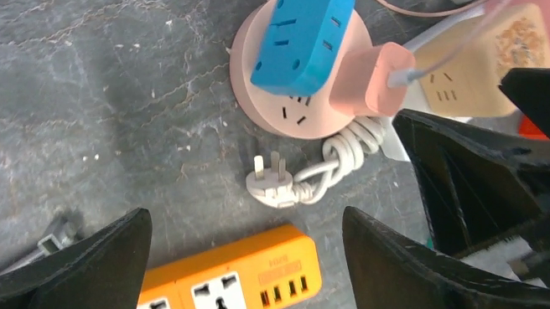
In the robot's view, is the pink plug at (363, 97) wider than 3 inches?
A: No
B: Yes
A

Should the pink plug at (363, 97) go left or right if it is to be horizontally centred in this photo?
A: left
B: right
A

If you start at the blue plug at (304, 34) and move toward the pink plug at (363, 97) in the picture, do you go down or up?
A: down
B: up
A

